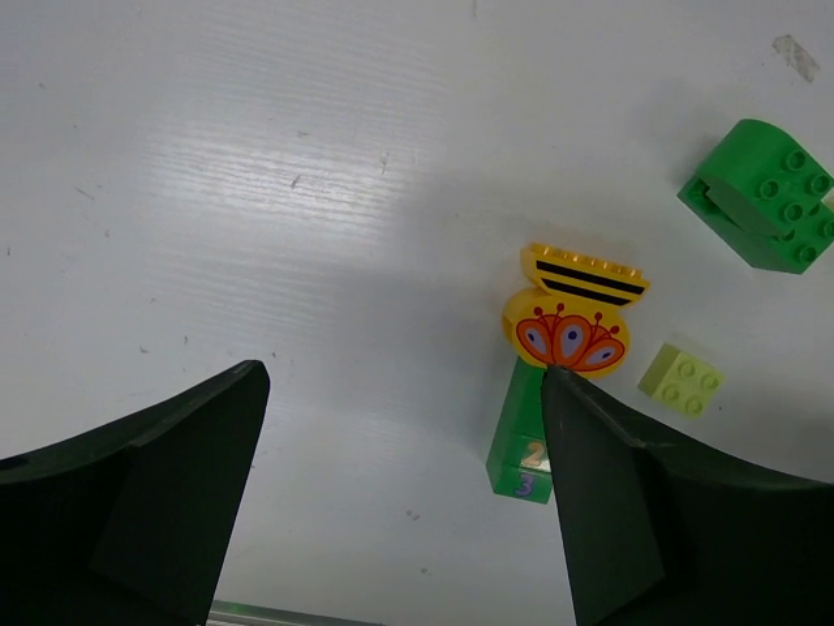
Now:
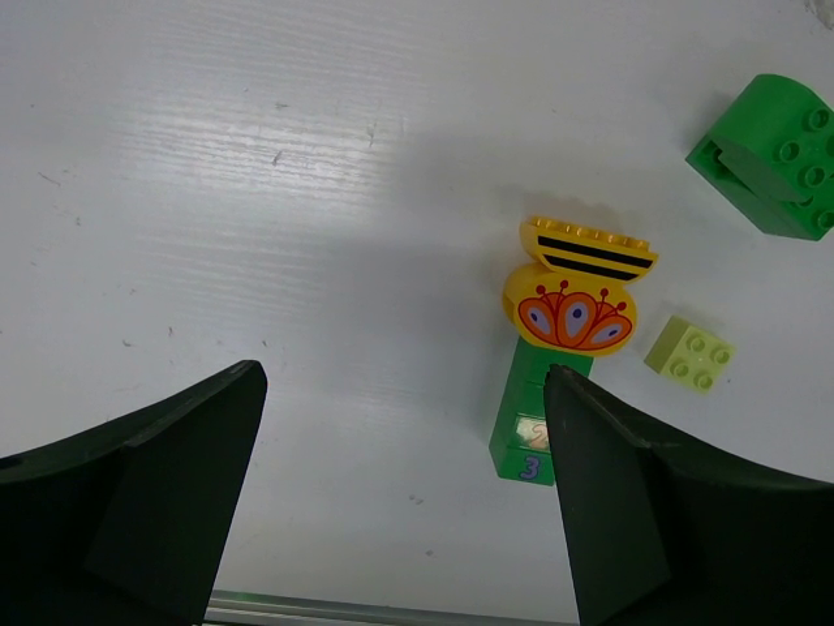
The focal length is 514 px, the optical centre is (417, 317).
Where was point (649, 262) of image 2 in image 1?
[641, 289]
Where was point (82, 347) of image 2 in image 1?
[101, 352]
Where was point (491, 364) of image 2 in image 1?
[490, 383]
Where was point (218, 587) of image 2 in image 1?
[217, 597]
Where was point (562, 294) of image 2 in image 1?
[558, 316]
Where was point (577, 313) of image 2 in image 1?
[573, 335]
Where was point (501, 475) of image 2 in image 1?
[496, 491]
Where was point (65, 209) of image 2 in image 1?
[97, 221]
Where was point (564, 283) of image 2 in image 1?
[561, 306]
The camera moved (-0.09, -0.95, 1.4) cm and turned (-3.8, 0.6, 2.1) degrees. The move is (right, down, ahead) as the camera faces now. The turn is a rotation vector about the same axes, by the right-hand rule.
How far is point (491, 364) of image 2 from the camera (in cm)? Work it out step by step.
In image 1: (490, 383)
Lens distortion: small
Corrected for the turn = (490, 383) rotated by (3.8, -0.6, -2.1) degrees = (486, 346)
Shift in y = 346 − 364 = -18 px
Pixels from centre = 346 − 317 = 29 px
Depth = (focal length × move down − pixels from centre × move ahead) ÷ shift = (514 × (-0.95) − 29 × 1.4) ÷ (-18) = (-488.3 − 40.6) ÷ (-18) = -528.9 ÷ (-18) = 29.4 cm
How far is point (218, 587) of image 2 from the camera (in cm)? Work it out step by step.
In image 1: (217, 597)
Lens distortion: small
Corrected for the turn = (217, 597) rotated by (3.8, -0.6, -2.1) degrees = (227, 562)
Shift in y = 562 − 587 = -25 px
Pixels from centre = 562 − 317 = 245 px
Depth = (focal length × move down − pixels from centre × move ahead) ÷ shift = (514 × (-0.95) − 245 × 1.4) ÷ (-25) = (-488.3 − 343) ÷ (-25) = -831.3 ÷ (-25) = 33.3 cm
